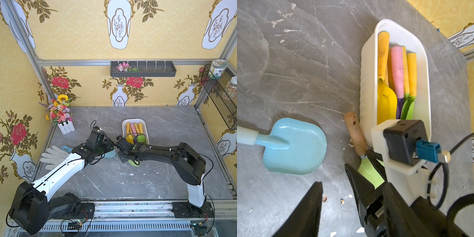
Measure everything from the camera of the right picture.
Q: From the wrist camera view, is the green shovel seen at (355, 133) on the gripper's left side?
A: No
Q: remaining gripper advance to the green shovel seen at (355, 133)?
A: About 13.6 centimetres
